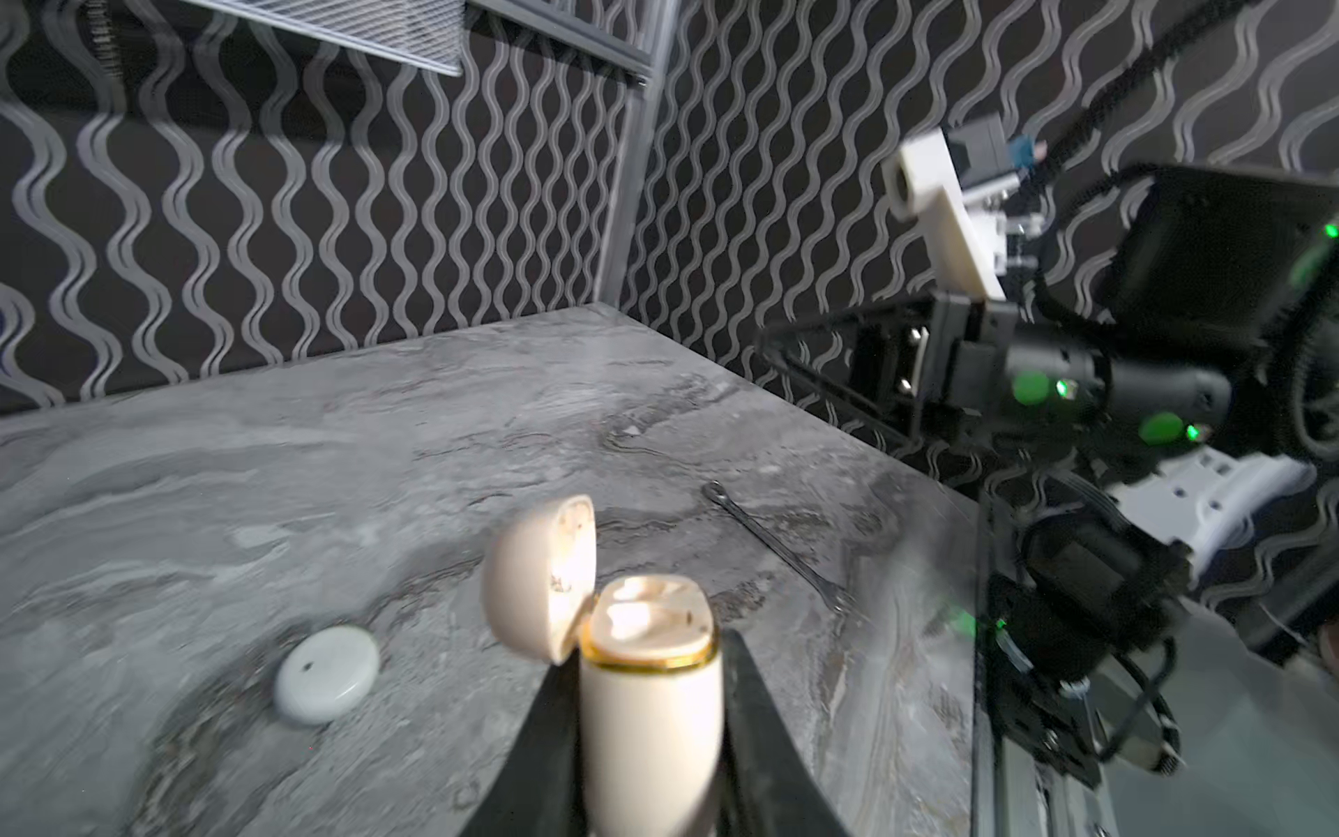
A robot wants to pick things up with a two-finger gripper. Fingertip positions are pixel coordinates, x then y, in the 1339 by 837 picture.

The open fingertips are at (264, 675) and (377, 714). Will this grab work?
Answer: Yes

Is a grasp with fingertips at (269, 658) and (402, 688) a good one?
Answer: Yes

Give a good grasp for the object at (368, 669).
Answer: [[250, 713], [399, 654]]

